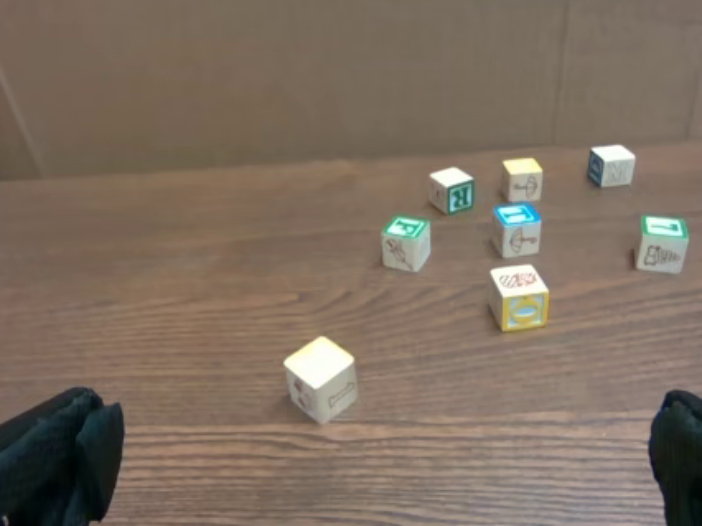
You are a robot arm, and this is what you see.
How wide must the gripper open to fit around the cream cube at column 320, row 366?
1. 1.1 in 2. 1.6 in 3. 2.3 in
2.
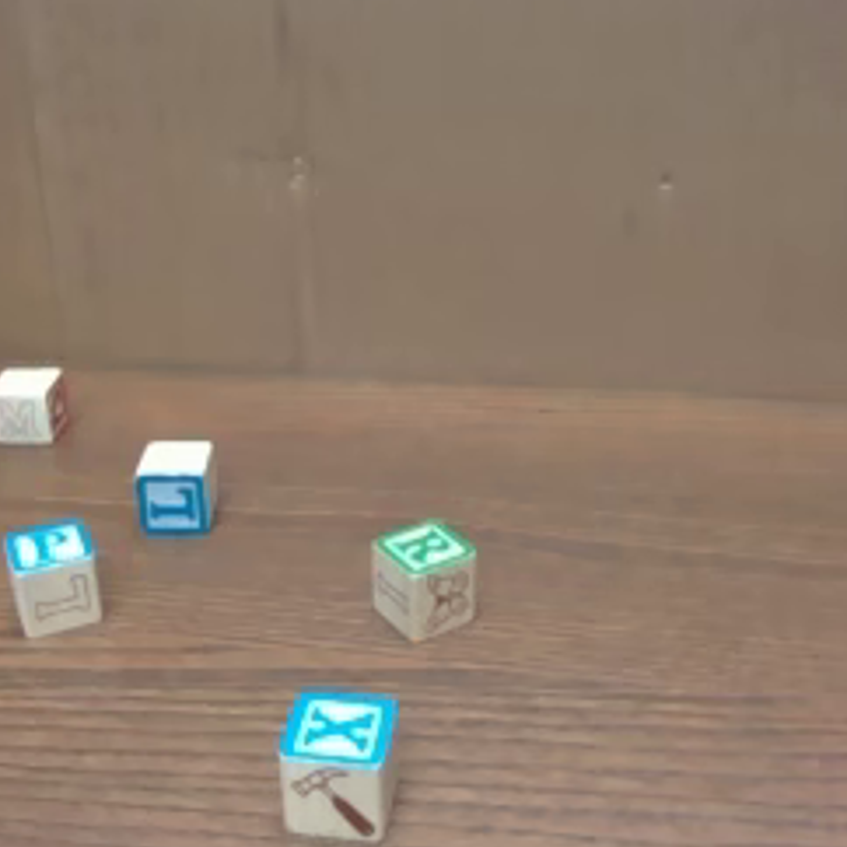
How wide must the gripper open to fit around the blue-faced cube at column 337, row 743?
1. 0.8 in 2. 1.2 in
2.
